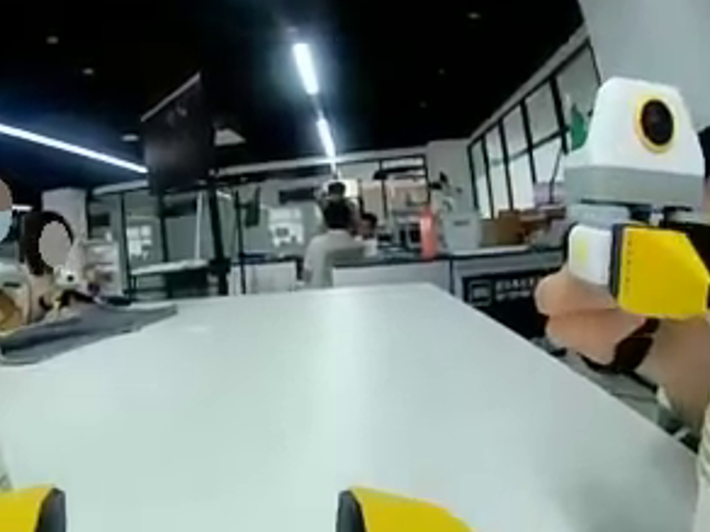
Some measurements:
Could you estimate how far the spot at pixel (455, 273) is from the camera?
304.4 cm.
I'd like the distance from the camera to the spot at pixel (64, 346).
85.9 cm.
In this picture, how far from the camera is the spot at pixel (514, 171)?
599.7 cm.
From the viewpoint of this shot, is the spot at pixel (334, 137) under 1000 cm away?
Yes.
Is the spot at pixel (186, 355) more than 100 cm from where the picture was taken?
No.
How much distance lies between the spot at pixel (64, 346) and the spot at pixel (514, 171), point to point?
586.2 cm.
